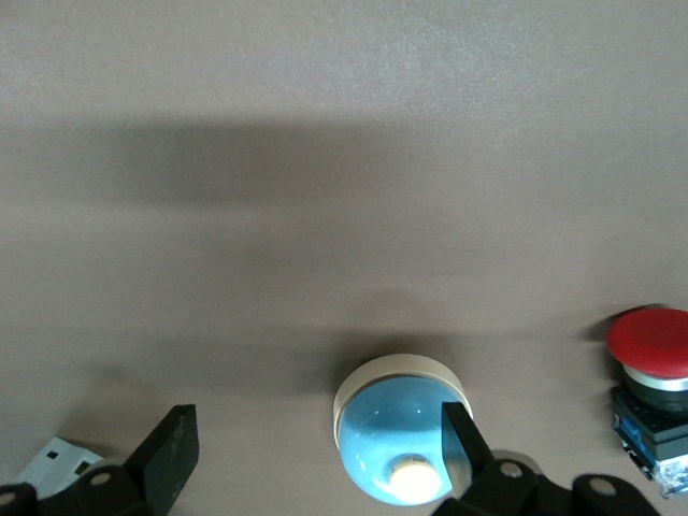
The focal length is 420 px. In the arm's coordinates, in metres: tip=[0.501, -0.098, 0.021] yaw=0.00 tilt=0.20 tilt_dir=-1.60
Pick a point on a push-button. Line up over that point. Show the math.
Push-button: at (650, 342)
Spot straight below the gripper: (322, 375)
Gap right in the picture ≈ 0.126 m
Gap up in the picture ≈ 0.028 m
Picture right, in the arm's axes = (cos(yaw), sin(yaw)) = (cos(0.00), sin(0.00)) = (1.000, 0.000)
Picture up, in the arm's axes = (-sin(yaw), cos(yaw)) = (0.000, 1.000)
Move = gap right · picture right + gap up · picture up = 0.126 · (1.000, 0.000) + 0.028 · (0.000, 1.000) = (0.126, 0.028) m
Goal = tip + move = (0.501, -0.098) + (0.126, 0.028) = (0.627, -0.070) m
Distance to move = √(0.126² + 0.028²) = 0.129 m
Lined up already (within 0.02 m)? 0.129 ≥ 0.02, so no
